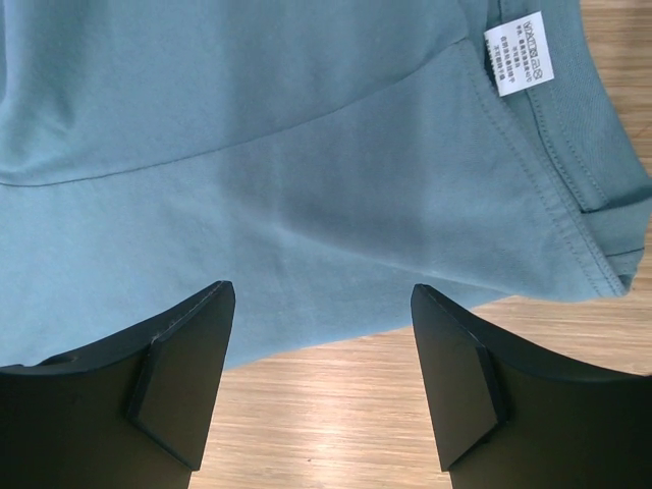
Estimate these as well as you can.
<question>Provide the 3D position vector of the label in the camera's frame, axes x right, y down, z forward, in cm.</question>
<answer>[7.6, -7.9, 15.8]</answer>
